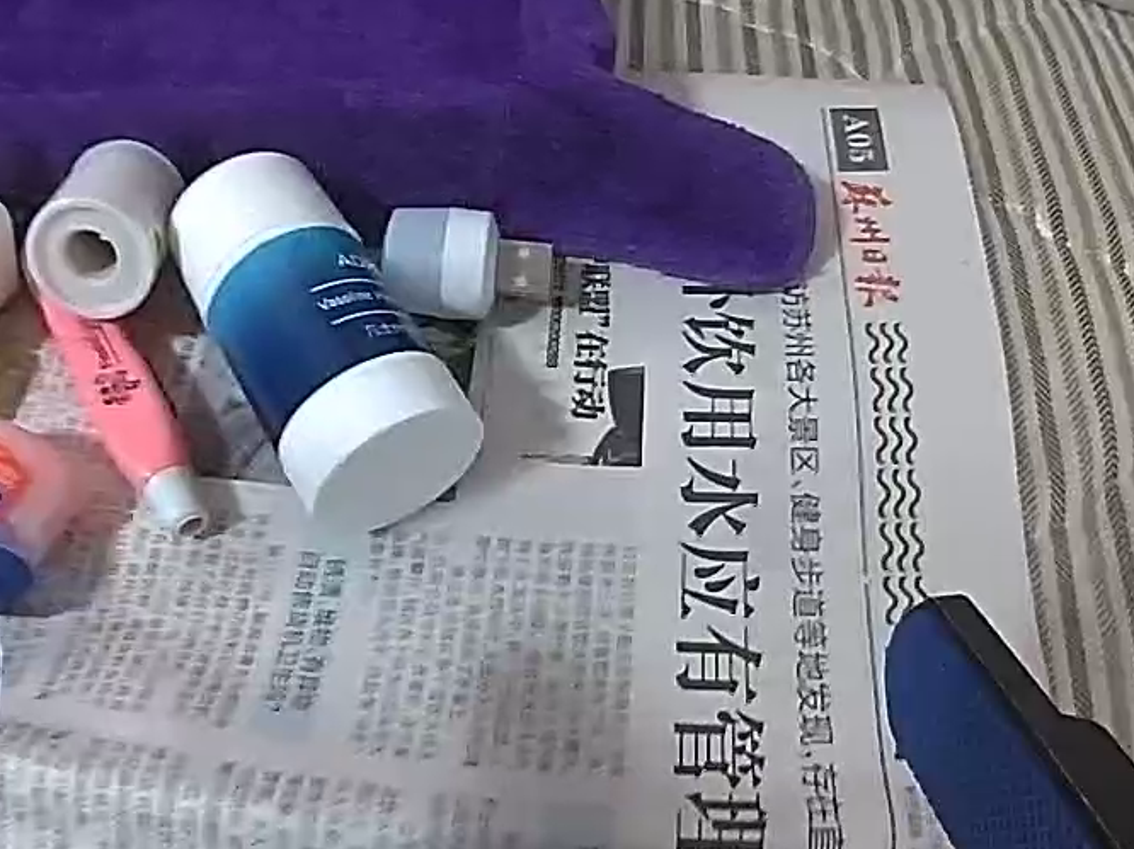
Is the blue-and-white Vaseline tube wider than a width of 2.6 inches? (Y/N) N
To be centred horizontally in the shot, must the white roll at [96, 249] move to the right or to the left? right
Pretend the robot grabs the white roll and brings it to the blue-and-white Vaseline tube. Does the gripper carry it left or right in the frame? right
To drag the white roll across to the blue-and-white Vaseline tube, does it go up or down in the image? down
